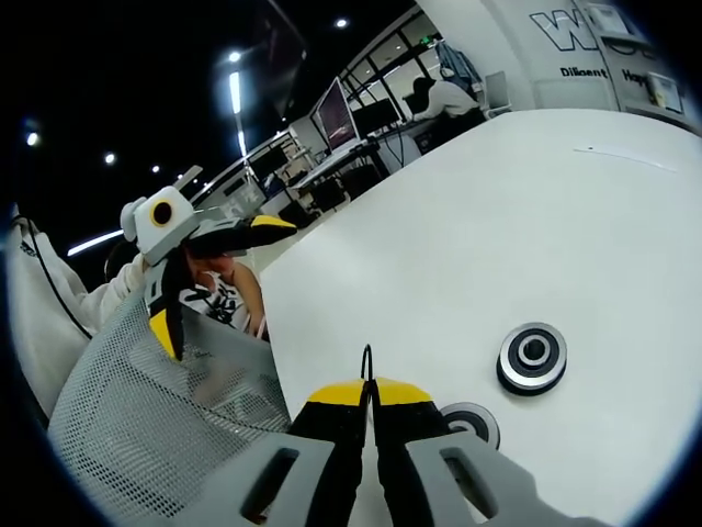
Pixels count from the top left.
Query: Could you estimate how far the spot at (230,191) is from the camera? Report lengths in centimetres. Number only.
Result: 436.9
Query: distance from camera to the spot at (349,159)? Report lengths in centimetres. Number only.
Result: 70.4
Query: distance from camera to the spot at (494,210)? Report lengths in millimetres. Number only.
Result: 246
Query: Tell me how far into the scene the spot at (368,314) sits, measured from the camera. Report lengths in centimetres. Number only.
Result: 22.3
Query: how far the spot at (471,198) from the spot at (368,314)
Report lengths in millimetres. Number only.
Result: 221
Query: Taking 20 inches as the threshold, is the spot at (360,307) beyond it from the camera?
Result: No.
